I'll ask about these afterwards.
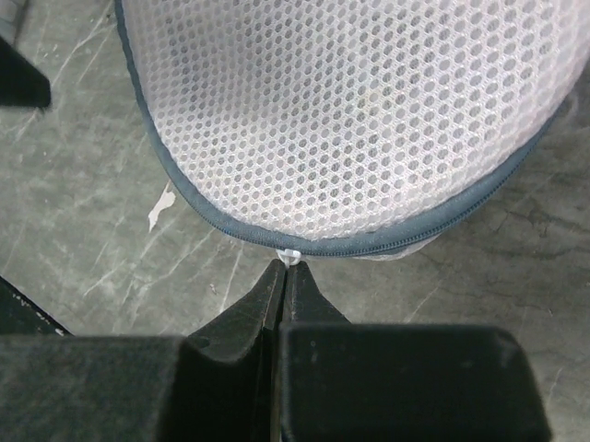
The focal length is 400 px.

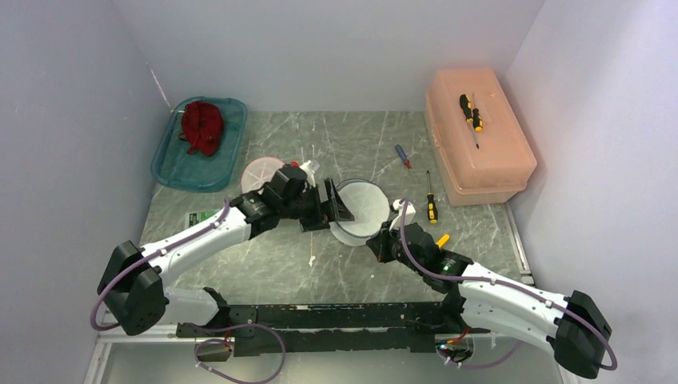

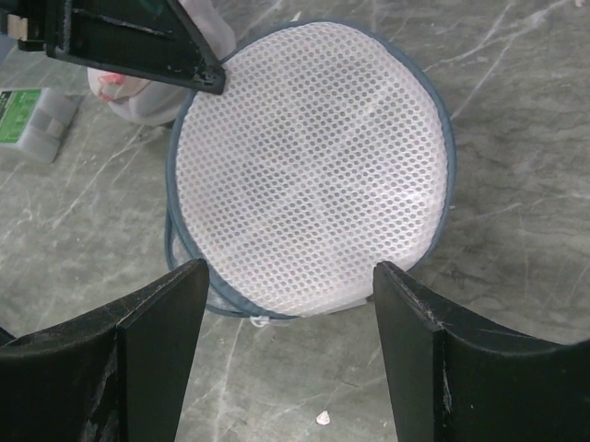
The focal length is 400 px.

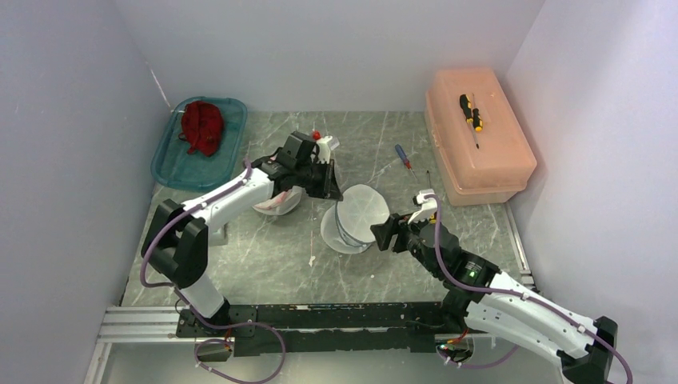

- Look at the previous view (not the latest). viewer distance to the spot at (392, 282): 12 centimetres
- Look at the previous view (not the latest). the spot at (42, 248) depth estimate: 46 centimetres
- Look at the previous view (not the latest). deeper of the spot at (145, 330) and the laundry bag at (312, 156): the laundry bag at (312, 156)
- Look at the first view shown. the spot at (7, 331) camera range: 35 centimetres
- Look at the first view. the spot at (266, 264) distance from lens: 25 centimetres
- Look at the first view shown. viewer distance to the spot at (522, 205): 20 centimetres
